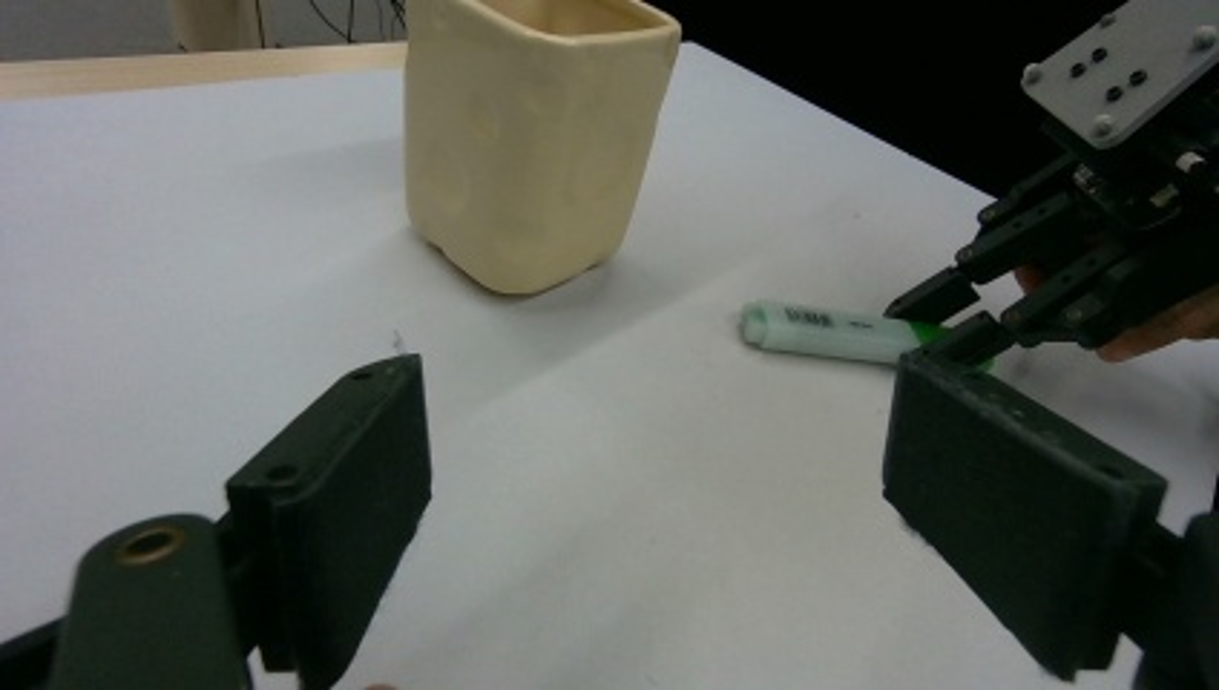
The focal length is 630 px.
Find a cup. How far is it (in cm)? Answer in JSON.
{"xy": [536, 84], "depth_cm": 20.3}
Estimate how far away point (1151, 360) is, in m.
0.362
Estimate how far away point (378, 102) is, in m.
0.384
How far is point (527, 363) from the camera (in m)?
0.247
